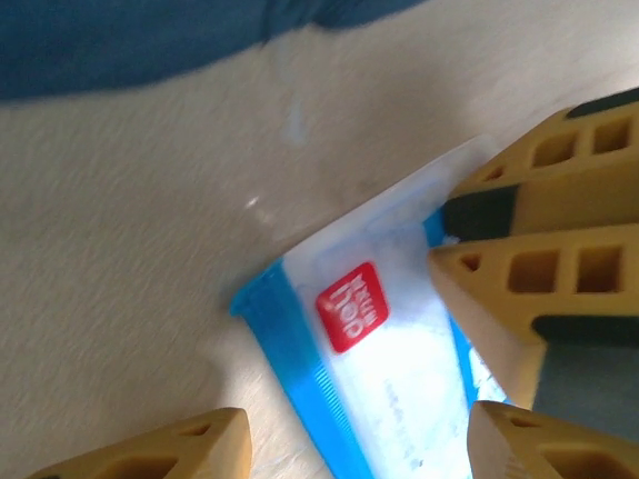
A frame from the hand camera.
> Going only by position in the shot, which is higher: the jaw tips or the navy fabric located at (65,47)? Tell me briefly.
The navy fabric located at (65,47) is higher in the shot.
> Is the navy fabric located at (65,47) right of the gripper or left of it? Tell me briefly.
To grasp the navy fabric located at (65,47), the jaws have to slide left.
